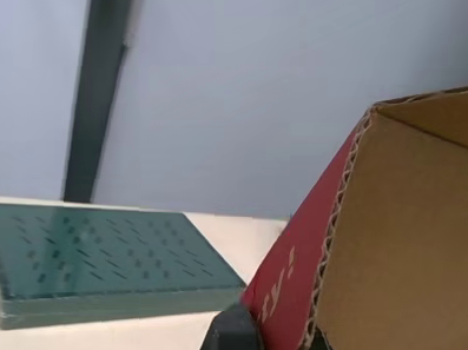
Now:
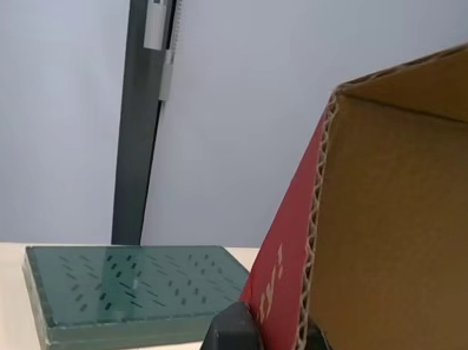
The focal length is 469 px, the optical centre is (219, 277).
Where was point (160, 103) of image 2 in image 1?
[124, 48]
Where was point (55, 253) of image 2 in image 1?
[8, 213]
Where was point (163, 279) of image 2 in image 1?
[123, 248]
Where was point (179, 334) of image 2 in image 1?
[141, 309]
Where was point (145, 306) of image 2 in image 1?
[106, 279]
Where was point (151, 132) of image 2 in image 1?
[112, 80]
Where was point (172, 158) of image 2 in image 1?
[132, 110]
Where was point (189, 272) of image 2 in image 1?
[150, 241]
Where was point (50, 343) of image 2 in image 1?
[5, 316]
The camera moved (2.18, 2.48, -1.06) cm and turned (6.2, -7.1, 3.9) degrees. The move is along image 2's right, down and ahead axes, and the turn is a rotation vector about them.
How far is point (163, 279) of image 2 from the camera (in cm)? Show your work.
In image 1: (123, 248)
Lens distortion: small
With the camera's turn undone = (123, 248) rotated by (-6.2, 7.1, -3.9) degrees = (182, 303)
Shift in y = 303 − 279 = 24 px
Pixels from centre = 303 − 277 = 26 px
Depth = (focal length × move down − pixels from centre × move ahead) / shift = (469 × 2.48 − 26 × (-1.06)) / 24 = (1163.12 − (-27.56)) / 24 = 1190.68 / 24 = 49.6 cm
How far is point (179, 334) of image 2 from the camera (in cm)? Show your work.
In image 1: (141, 309)
Lens distortion: small
With the camera's turn undone = (141, 309) rotated by (-6.2, 7.1, -3.9) degrees = (203, 363)
Shift in y = 363 − 334 = 29 px
Pixels from centre = 363 − 277 = 86 px
Depth = (focal length × move down − pixels from centre × move ahead) / shift = (469 × 2.48 − 86 × (-1.06)) / 29 = (1163.12 − (-91.16)) / 29 = 1254.28 / 29 = 43.3 cm
